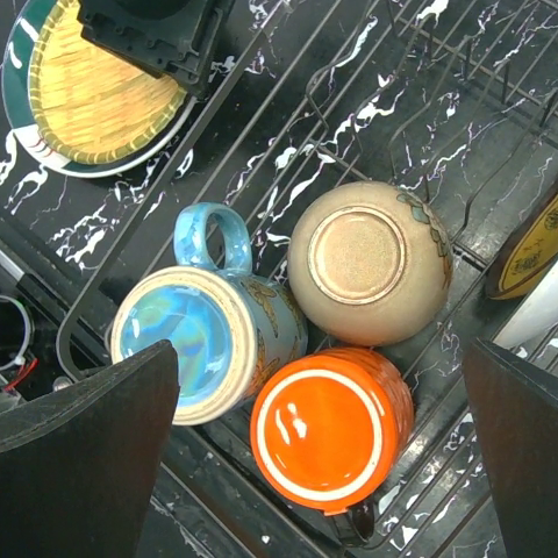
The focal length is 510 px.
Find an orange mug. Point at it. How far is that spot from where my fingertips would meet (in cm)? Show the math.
Where the fingertips would meet: pixel (322, 349), depth ≈ 14.9 cm
Orange mug: pixel (333, 409), depth ≈ 27.0 cm
Forward = object depth − fingertip depth = 27.0 − 14.9 = 12.1 cm
Right of the fingertips ≈ 0.4 cm
Down from the fingertips ≈ 4.8 cm
Distance = √(forward² + right² + down²) = √(12.1² + 0.4² + 4.8²) = 13.0 cm
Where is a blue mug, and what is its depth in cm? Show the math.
Pixel: (227, 314)
Edges: (162, 270), (258, 390)
Apparent size = √((258 − 162)² + (390 − 270)²) = 154 px
Physical size ≈ 8.1 cm
Depth = focal length × physical size ÷ apparent size = 510 × 8.1 ÷ 154 = 26.8 cm
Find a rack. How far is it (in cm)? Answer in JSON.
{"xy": [473, 87], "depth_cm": 37.3}
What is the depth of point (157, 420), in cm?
12.9
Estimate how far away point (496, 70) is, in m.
0.366
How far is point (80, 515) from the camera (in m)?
0.090
